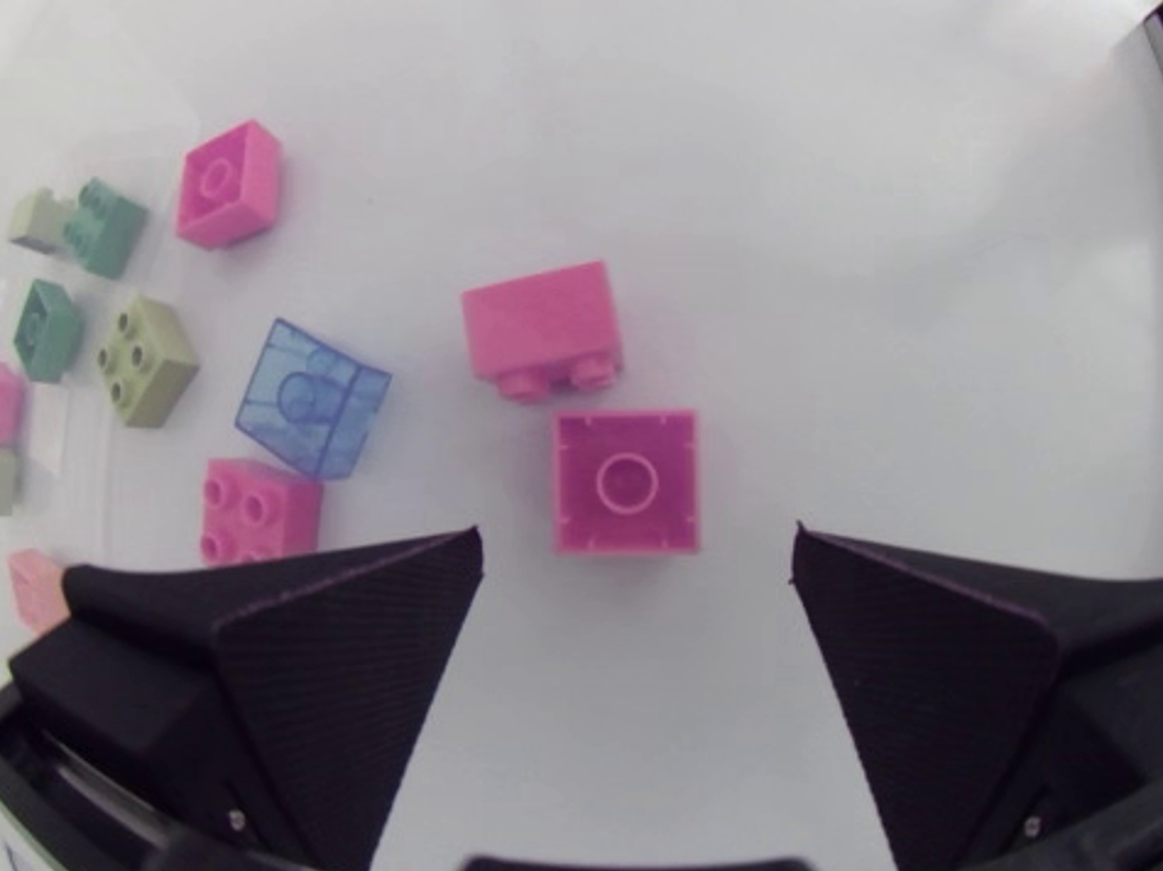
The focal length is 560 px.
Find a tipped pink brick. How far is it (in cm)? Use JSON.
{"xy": [544, 326], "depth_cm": 11.2}
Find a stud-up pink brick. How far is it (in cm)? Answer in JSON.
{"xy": [628, 480], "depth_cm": 12.2}
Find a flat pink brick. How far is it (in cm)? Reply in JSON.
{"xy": [258, 510], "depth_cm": 12.1}
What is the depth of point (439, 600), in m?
0.088
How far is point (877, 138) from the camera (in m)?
0.147
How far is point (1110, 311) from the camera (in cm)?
14.3
